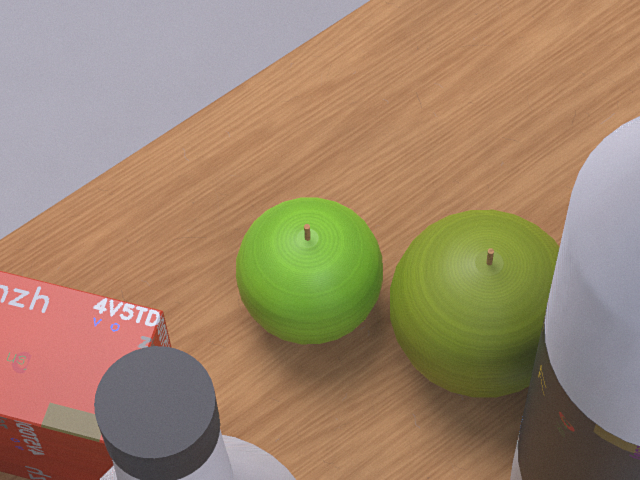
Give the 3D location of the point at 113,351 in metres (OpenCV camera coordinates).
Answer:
(-0.082, 0.045, 0.678)

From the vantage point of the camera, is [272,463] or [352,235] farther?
[352,235]

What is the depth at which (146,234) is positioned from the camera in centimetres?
78.5

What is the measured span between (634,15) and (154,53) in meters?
0.817

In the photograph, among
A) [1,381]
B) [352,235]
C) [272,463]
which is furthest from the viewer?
[352,235]

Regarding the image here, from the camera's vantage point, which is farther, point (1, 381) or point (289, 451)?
point (289, 451)

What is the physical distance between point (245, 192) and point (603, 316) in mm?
311

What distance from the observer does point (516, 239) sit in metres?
0.699

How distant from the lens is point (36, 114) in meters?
1.562

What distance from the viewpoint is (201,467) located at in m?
0.432

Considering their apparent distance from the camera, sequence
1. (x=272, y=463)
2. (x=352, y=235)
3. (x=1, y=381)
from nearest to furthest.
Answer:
1. (x=272, y=463)
2. (x=1, y=381)
3. (x=352, y=235)

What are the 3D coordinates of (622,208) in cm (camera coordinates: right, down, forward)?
(8.8, -0.9, 49.5)

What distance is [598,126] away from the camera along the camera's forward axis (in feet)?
2.651

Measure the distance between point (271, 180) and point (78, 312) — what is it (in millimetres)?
146

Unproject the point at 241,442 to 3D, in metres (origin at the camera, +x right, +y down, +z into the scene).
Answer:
(-0.024, 0.063, 0.527)

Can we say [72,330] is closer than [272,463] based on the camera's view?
No

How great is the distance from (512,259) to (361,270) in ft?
0.218

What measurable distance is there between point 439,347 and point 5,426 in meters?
0.178

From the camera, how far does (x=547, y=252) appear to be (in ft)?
2.301

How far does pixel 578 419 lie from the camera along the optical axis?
57.9cm

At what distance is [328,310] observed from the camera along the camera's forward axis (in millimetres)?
715

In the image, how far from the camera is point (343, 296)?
0.714 m

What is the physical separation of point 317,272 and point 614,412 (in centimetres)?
18.9
